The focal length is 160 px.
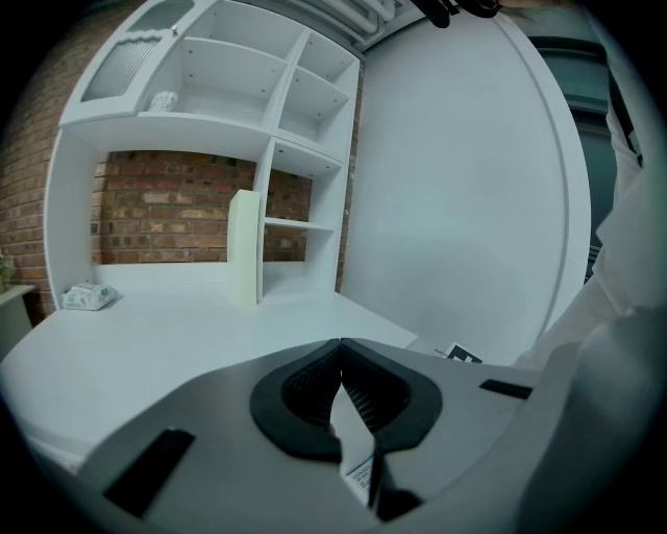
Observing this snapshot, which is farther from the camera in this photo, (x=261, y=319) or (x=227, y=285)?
(x=227, y=285)

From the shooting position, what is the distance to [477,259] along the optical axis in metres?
0.47

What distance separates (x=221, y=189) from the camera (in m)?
0.54

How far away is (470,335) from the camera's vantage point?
0.48m

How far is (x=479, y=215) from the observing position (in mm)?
448

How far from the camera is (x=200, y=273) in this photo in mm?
492

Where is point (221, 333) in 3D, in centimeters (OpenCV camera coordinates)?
(-25.3, 14.9, 28.8)

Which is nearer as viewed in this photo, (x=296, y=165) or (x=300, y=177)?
(x=296, y=165)

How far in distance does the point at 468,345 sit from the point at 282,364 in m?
0.74

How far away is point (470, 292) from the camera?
0.49 m

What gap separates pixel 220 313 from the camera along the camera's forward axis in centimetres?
35.6

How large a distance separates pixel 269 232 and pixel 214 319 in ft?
1.60

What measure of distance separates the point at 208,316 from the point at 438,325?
2.678 ft

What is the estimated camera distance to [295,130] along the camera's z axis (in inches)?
23.37

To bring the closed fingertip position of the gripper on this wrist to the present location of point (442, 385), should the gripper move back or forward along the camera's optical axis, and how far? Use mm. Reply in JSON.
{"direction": "back", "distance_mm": 61}

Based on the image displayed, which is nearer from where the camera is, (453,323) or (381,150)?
(453,323)

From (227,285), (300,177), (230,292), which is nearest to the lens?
(230,292)

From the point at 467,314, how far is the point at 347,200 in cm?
87.0

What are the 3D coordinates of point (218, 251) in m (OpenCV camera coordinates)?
(-0.509, -0.061, 0.589)

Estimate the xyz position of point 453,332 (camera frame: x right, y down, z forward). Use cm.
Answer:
(48.4, 27.3, 53.0)

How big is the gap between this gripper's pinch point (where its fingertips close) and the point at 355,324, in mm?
323

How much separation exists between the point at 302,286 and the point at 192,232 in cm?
51.9

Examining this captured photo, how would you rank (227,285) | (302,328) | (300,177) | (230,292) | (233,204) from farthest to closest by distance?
(300,177) > (227,285) > (230,292) > (233,204) > (302,328)

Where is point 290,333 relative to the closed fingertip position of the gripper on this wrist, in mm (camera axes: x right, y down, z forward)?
(-114, 103, 231)

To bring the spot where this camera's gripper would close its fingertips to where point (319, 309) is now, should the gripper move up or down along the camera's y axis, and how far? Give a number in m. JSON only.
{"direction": "down", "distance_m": 0.080}

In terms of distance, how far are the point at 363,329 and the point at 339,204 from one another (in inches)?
17.08

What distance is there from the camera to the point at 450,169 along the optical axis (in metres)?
0.51
